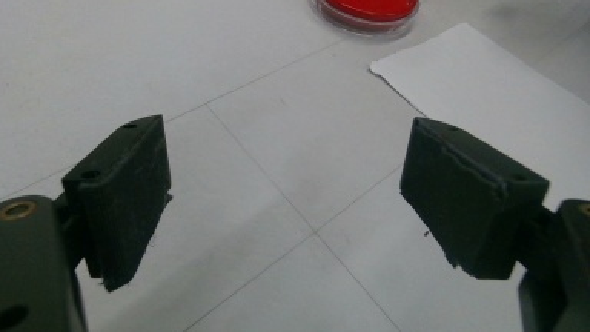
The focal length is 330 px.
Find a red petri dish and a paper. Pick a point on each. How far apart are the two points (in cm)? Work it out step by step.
Red petri dish: pixel (371, 9), depth ≈ 23.0 cm
Paper: pixel (470, 86), depth ≈ 21.8 cm
Difference across the image ≈ 8.4 cm
Depth difference = 23.0 - 21.8 = 1.2 cm
Total distance = sqrt(difference across the image^2 + depth difference^2) = sqrt(8.4^2 + 1.2^2) = 8.5 cm
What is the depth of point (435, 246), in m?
0.155
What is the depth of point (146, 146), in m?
0.091
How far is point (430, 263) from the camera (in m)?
0.150
